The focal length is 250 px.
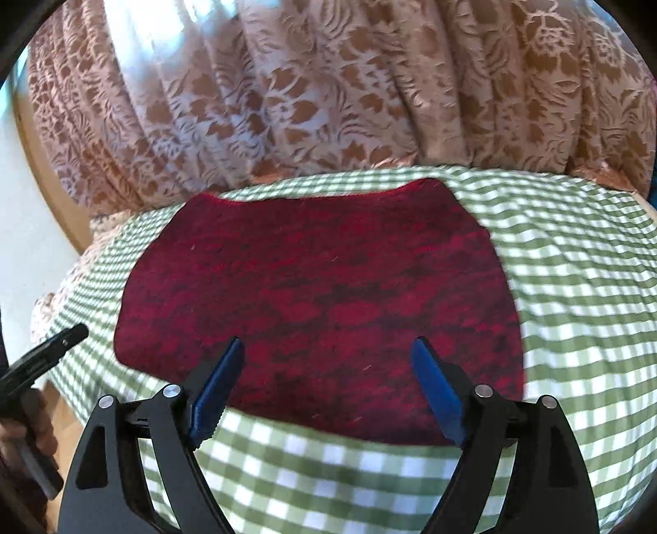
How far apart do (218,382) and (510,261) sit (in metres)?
0.29

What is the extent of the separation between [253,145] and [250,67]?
17.7cm

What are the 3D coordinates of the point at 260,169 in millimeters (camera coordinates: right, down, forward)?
(-150, -232, 514)

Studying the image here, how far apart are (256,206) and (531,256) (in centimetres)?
33.2

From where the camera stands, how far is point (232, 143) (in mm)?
460

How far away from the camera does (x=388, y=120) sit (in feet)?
1.26

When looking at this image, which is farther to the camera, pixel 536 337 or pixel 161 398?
pixel 536 337

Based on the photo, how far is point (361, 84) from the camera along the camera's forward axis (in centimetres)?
34.1

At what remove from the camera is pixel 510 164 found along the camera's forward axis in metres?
0.38

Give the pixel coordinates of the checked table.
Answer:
(575,288)

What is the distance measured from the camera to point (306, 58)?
1.044 ft

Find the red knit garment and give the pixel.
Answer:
(316, 296)

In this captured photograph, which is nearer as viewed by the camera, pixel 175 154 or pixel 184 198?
pixel 175 154

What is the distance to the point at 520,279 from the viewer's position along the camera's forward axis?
21.3 centimetres

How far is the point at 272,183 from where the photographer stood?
1.657 ft

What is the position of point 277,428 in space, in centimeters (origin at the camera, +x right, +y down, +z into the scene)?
(-3.9, 11.7, 16.4)

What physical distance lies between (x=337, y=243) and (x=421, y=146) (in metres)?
0.35

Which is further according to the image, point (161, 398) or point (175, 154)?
point (175, 154)

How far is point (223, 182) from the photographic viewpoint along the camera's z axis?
569 millimetres
